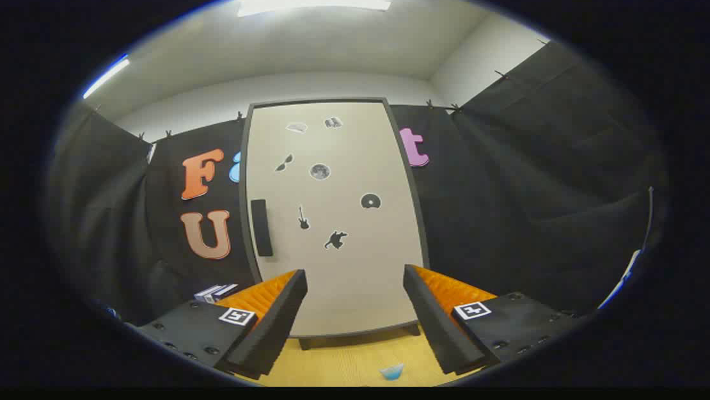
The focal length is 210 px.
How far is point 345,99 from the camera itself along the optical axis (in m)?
0.531

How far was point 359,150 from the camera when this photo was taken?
0.483 m

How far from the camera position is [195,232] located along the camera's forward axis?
0.844 metres

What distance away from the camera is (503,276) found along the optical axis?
0.916m

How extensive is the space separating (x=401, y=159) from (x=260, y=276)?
0.445m

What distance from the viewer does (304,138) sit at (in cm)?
46.7

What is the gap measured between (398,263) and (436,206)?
2.265 feet

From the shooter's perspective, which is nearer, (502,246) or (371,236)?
(371,236)

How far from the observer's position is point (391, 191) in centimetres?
47.1

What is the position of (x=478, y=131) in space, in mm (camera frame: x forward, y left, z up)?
(1063, -763, 481)

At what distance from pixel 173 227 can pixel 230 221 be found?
15.89 inches

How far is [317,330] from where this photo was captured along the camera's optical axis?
1.255 feet

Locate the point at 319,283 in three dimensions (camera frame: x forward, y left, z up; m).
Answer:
(0.399, 0.073, -0.200)

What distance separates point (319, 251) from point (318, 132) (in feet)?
1.034

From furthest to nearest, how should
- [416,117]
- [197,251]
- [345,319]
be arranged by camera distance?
[416,117] → [197,251] → [345,319]

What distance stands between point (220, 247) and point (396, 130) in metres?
0.961

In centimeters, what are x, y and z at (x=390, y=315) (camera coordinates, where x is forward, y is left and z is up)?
(41.8, -8.5, -31.2)

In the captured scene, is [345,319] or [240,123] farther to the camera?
[240,123]

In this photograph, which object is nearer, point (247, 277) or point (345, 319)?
point (345, 319)

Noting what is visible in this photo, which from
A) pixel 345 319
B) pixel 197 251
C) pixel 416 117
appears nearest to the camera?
pixel 345 319

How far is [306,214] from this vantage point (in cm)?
42.4

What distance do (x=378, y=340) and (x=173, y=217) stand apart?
1200 mm

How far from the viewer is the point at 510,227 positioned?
921mm
